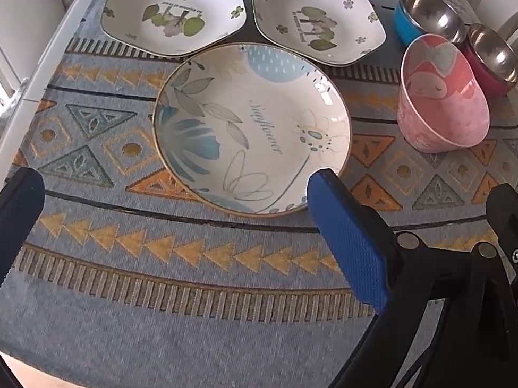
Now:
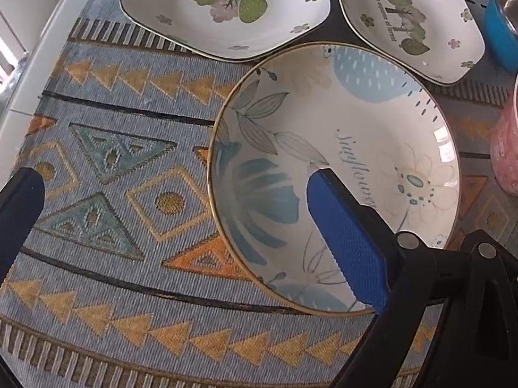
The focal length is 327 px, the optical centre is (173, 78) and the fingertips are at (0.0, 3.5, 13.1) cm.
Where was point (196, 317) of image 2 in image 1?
[149, 226]
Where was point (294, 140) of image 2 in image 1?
[217, 108]
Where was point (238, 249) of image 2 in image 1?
[178, 176]
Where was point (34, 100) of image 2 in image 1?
[41, 91]
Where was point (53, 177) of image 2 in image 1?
[54, 138]
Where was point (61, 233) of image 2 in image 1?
[58, 173]
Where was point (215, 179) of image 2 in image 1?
[158, 130]
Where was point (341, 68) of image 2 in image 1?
[253, 60]
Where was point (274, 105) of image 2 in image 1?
[203, 86]
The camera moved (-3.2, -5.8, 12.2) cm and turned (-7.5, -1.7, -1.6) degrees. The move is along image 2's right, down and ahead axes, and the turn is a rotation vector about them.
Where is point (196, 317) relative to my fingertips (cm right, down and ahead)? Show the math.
In image 1: (149, 226)
Lens distortion: too large to triangulate
Depth by eye ≈ 17.1 cm
Right of the camera ≈ 1.5 cm
Down from the camera ≈ 15.6 cm
From the fingertips = (right, down, depth) - fingertips = (1.5, 15.6, 17.1) - (0.0, 3.5, 13.1) = (1.5, 12.1, 4.0) cm
Would the fingertips close on that exact spot? no
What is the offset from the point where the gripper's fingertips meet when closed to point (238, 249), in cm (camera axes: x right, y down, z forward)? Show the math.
In image 1: (178, 176)
Lens distortion: too large to triangulate
Depth by eye ≈ 16.9 cm
Right of the camera ≈ 3.8 cm
Down from the camera ≈ 10.0 cm
From the fingertips = (right, down, depth) - fingertips = (3.8, 10.0, 16.9) - (0.0, 3.5, 13.1) = (3.8, 6.5, 3.8) cm
Would the fingertips close on that exact spot? no
